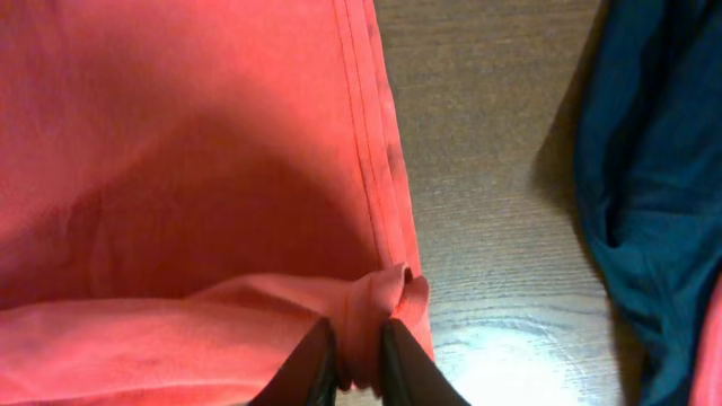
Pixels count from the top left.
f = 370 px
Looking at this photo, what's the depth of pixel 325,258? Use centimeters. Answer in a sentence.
In this image, the depth of pixel 325,258 is roughly 17.5 cm.

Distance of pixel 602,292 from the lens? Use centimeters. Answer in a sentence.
From where the picture was taken, pixel 602,292 is about 21.4 cm away.

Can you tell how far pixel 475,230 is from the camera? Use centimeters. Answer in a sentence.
Pixel 475,230 is at a depth of 20.8 cm.

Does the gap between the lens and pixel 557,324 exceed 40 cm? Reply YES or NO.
NO

